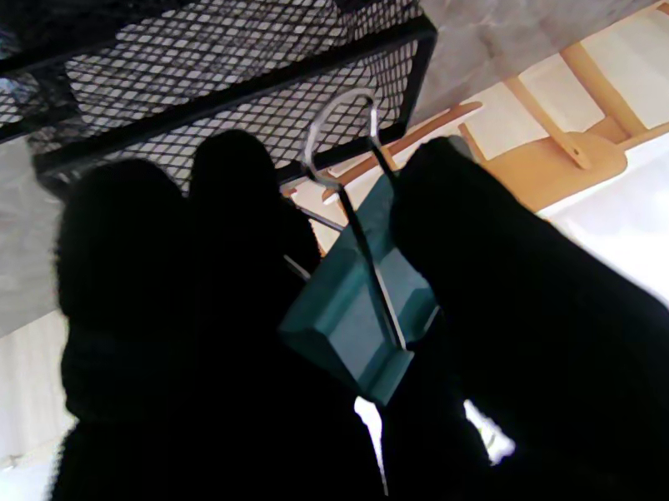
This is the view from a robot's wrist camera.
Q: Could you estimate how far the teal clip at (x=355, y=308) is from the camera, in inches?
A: ~3.8 in
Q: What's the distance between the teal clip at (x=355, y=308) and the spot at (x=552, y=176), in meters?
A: ~0.293 m
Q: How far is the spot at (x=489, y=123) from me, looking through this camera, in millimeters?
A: ~370 mm
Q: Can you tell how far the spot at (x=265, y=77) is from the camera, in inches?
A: ~4.2 in
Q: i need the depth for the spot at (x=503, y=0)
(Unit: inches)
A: ~11.0 in
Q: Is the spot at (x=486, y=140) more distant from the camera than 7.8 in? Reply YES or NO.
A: YES
